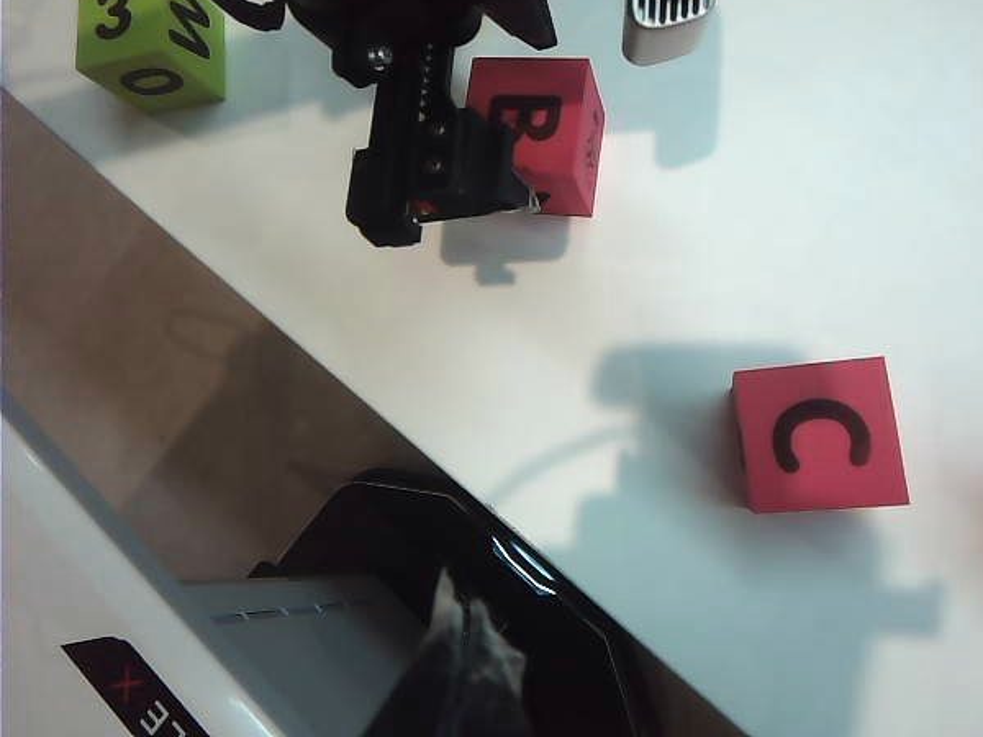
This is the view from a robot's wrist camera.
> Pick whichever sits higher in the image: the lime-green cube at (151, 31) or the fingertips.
The lime-green cube at (151, 31)
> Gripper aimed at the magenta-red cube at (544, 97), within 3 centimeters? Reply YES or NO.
YES
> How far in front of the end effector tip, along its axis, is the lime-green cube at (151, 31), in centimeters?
32.0 centimeters
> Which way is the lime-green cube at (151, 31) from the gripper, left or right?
Left
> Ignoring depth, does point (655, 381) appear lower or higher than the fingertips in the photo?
Higher
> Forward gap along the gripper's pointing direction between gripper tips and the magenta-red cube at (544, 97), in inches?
9.9 inches
